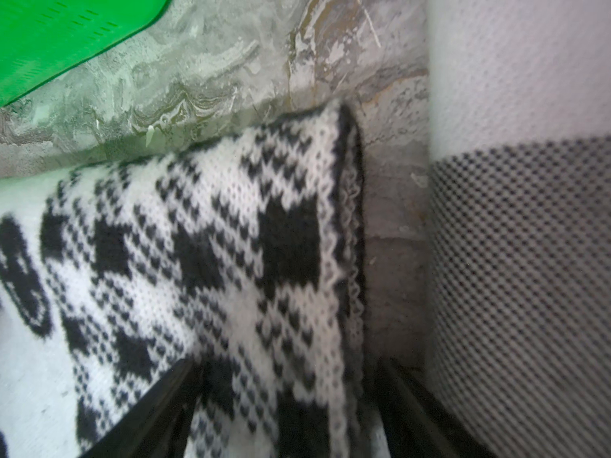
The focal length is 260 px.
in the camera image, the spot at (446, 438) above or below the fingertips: Below.
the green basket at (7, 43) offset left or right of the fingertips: Left: 17.6 cm.
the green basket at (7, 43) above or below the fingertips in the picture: Above.
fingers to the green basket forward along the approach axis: 12.3 cm.
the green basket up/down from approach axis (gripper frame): Up: 11.2 cm.
